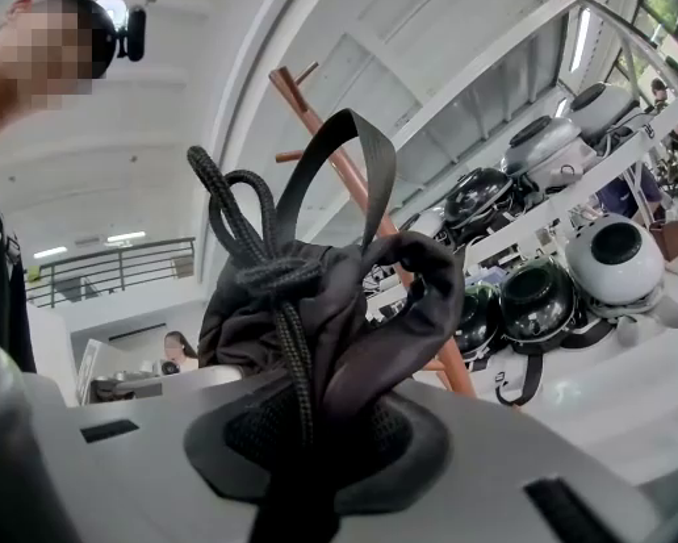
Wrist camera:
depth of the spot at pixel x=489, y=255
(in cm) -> Maybe 49.0 centimetres.
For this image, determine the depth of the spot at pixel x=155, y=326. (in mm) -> Looks like 2920 millimetres.
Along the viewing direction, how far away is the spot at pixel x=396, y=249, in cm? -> Depth: 9.7 centimetres.
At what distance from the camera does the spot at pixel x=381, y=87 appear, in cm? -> Maybe 141.5 centimetres.
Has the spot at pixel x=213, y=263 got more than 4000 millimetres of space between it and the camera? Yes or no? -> No.
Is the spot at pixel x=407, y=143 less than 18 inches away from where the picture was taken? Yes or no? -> No.
